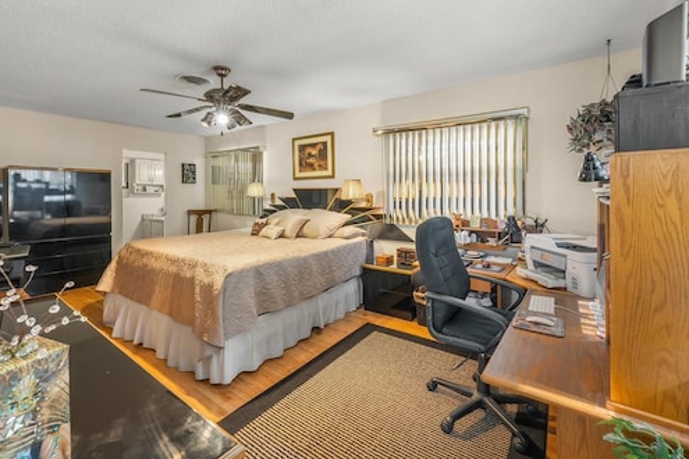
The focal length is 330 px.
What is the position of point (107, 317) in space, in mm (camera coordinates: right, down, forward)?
(-2300, 839, 3239)

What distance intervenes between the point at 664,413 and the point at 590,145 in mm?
2480

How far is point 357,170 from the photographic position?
4203 millimetres

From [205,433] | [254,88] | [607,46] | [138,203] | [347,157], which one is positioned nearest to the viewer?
[205,433]

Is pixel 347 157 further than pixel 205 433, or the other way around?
pixel 347 157

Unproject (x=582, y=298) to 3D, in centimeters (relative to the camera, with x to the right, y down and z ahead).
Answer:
(137, 39, 198)

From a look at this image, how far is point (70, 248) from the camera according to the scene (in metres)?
4.39

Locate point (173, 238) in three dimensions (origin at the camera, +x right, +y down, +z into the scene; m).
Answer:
(-1.89, 0.08, 3.64)

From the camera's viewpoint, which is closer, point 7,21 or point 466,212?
point 7,21

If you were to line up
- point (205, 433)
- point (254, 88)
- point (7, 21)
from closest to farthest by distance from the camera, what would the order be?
point (205, 433) → point (7, 21) → point (254, 88)

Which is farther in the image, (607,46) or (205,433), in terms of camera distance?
(607,46)

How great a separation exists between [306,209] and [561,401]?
380 cm

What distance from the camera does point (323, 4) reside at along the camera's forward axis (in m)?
1.87

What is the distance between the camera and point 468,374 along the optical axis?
247cm

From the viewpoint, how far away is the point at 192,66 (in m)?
2.71

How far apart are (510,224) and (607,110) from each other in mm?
1151

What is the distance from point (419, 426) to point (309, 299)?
57.1 inches

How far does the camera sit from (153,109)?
13.6 ft

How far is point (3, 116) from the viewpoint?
396cm

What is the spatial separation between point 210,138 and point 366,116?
3.48 m

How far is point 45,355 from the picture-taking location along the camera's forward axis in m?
0.62

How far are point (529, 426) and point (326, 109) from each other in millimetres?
3728

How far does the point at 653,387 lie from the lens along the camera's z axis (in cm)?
92
